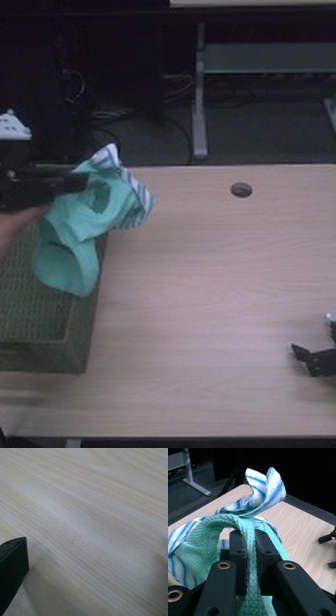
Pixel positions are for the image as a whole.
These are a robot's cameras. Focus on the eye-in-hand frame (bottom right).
With the striped cloth at pixel (260, 493) set to zero depth, the point at (185, 473) sits at 194.9 centimetres.
With the point at (320, 534) set to zero depth, the point at (216, 472) sits at 109.7 centimetres.
With the point at (215, 586) set to zero depth, the point at (241, 586) sits at 2.3 centimetres.
From the viewpoint of this photo, the point at (282, 601) is 6.9 centimetres away.
The segment joining the striped cloth at pixel (260, 493) and the point at (185, 473) has a length of 231.3 centimetres.
The camera sees the point at (294, 524) at a depth of 59.0 centimetres.
From the point at (241, 586) to the point at (294, 524) it is 53.8 centimetres.
